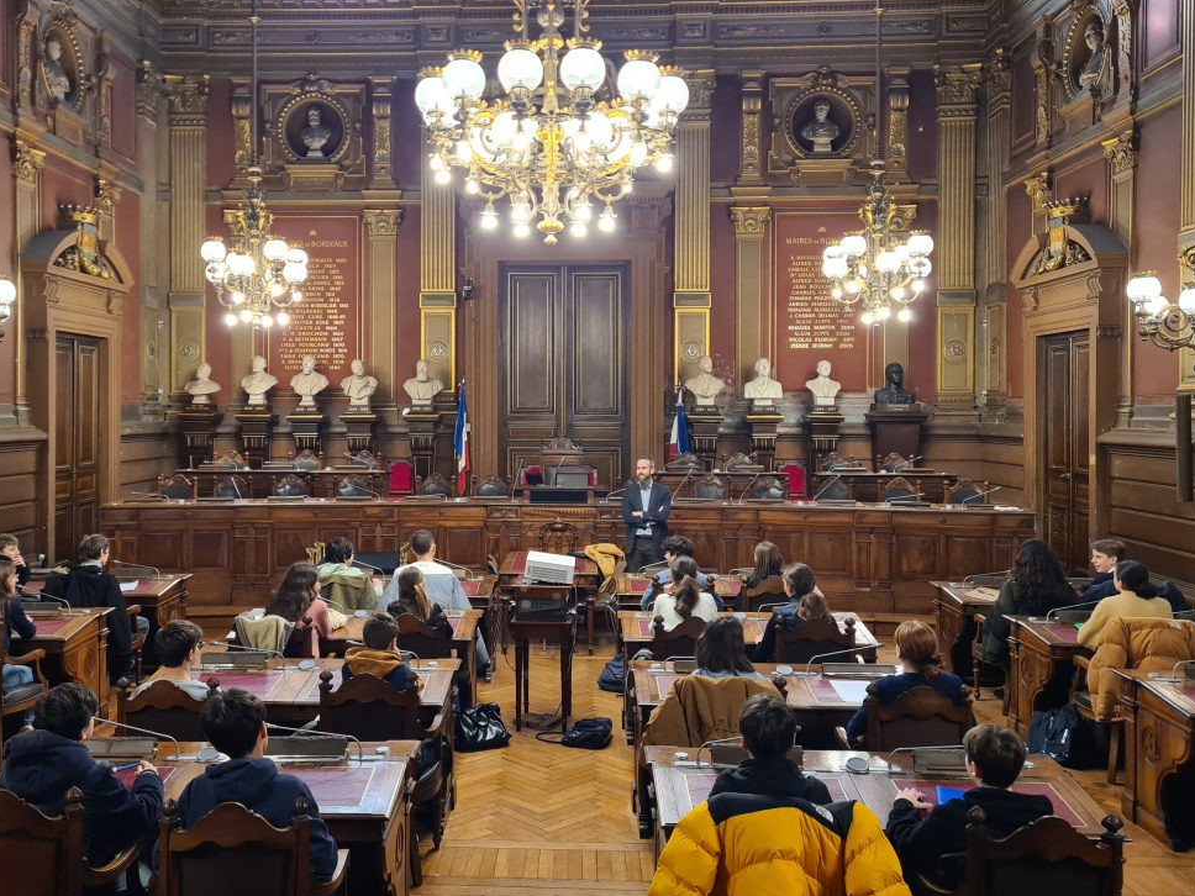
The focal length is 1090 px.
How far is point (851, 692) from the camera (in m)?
4.918
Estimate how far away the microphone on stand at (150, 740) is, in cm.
415.2
